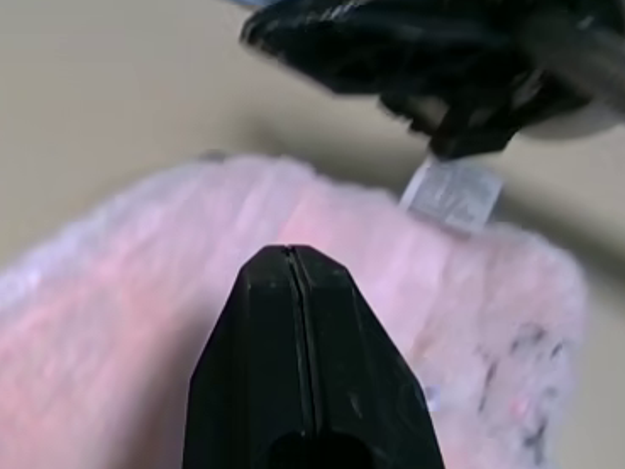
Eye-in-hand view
Of point <615, 395> and point <595, 214>, the lower depth value goes to point <615, 395>.
The scene depth at point <131, 78> is thirty-one centimetres.
In camera coordinates, point <100, 163> has a depth of twenty-four centimetres.
Seen from the camera, point <359, 171> lies at a depth of thirty-one centimetres.
Point <315, 114> has a depth from the camera of thirty-five centimetres.
The estimated distance from point <131, 78> to point <359, 171> is twelve centimetres.
The estimated depth of point <219, 353> from the camera is nine centimetres.
